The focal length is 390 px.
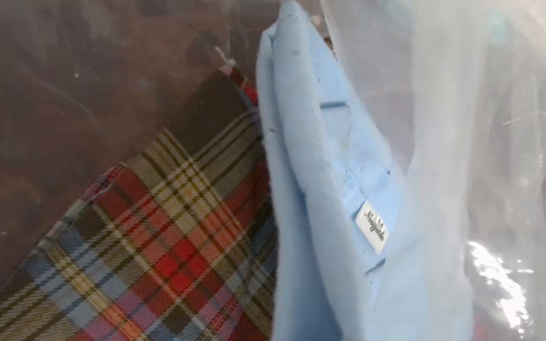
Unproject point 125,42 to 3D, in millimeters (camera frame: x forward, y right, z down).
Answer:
(221, -68, -58)

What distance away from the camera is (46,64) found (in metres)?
0.201

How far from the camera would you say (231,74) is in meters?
0.250

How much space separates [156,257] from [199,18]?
12.7cm

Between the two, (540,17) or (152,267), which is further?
(540,17)

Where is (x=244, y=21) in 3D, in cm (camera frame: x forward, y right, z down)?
(26.2, -1.4, -8.6)

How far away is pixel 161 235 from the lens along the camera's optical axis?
0.212 meters

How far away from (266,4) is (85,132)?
136 millimetres

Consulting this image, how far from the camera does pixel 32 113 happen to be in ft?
0.640

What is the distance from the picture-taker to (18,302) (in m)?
0.180

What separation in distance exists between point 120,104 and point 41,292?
85 millimetres

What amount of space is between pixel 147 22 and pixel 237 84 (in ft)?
0.173

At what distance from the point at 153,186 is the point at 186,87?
0.055 m

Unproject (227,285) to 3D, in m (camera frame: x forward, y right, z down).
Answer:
(0.226, -0.023, 0.061)

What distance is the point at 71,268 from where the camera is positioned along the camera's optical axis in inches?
7.51

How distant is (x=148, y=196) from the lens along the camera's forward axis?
213 millimetres

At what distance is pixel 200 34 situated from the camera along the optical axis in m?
0.243

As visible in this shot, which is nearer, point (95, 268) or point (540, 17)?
point (95, 268)

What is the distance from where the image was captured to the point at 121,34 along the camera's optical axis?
8.69 inches

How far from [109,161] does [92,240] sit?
0.035 m

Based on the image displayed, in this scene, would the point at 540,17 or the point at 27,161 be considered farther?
the point at 540,17
